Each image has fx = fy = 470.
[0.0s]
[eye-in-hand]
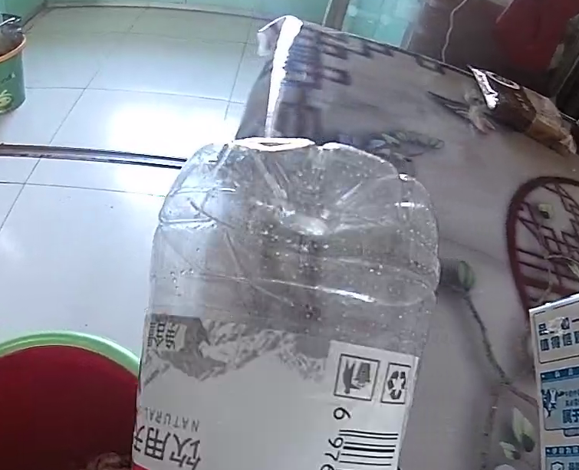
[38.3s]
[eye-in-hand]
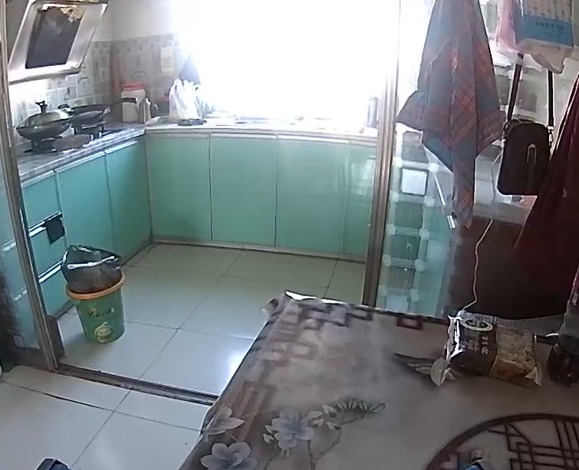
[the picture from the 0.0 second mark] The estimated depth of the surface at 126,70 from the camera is 6.1 ft.
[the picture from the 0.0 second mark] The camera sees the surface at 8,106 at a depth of 5.1 ft.
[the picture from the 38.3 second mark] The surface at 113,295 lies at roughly 6.2 ft from the camera.
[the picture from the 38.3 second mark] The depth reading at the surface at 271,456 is 1.5 ft.
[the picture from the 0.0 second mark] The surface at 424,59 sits 2.2 ft from the camera.
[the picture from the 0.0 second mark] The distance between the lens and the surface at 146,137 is 5.1 ft.
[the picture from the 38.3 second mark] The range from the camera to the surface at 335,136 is 8.5 ft.
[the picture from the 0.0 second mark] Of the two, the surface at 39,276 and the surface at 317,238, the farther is the surface at 39,276.
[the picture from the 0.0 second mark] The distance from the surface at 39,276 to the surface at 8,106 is 2.9 ft.
